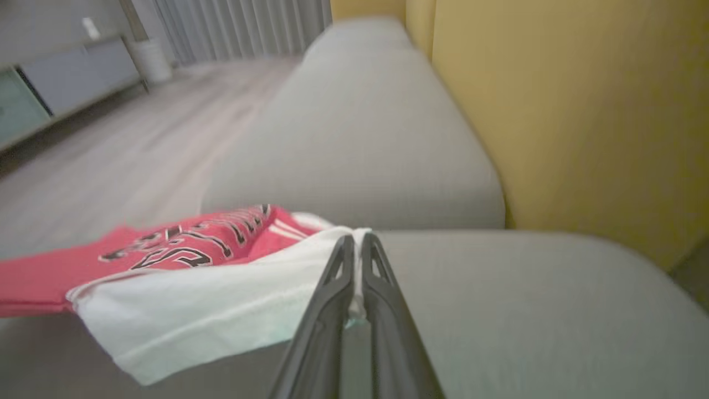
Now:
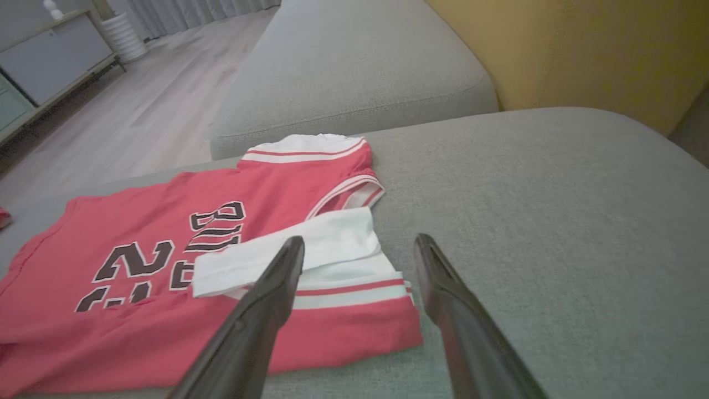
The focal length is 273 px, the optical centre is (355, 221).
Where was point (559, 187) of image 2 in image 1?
[570, 373]
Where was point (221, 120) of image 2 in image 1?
[218, 186]
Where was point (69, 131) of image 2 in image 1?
[78, 144]
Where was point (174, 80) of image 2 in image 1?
[192, 109]
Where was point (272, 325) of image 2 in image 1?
on the gripper
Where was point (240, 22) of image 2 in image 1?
[266, 62]
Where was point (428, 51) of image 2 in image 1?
[438, 144]
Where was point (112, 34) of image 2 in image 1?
[142, 55]
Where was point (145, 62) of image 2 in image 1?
[168, 87]
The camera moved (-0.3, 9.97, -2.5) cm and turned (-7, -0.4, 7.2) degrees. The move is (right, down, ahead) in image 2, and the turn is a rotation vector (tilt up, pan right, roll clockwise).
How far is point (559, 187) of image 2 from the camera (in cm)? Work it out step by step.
Match in image 1: (570, 373)
Lens distortion: too large to triangulate
Depth ≈ 23.7 cm
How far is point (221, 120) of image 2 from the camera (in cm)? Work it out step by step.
Match in image 1: (218, 186)
Lens distortion: small
Corrected for the turn = (218, 186) rotated by (7, 0.4, -7.2) degrees = (212, 169)
Disparity in y = 169 − 120 = 49 px
Pixels from centre = 169 − 221 = -52 px
Depth = (focal length × move down − pixels from centre × move ahead) ÷ disparity = (273 × 9.97 − (-52) × (-2.5)) ÷ 49 = (2721.81 − 130) ÷ 49 = 2591.81 ÷ 49 = 52.9 cm
